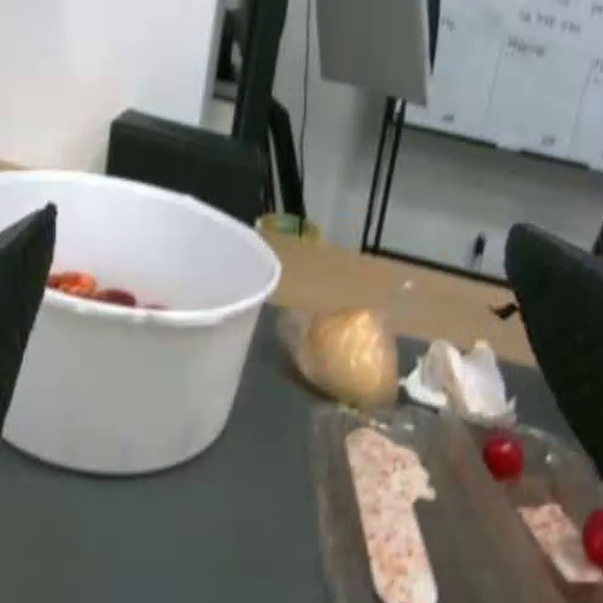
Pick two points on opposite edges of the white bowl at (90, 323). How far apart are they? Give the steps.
Actual span: about 21.8 cm
Opposite edges: (56, 467), (126, 180)
Apparent span = sqrt((126 - 56)^2 + (467 - 180)^2) = 295 px
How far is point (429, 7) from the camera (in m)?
1.90
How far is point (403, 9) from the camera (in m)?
1.78
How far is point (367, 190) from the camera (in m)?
3.14
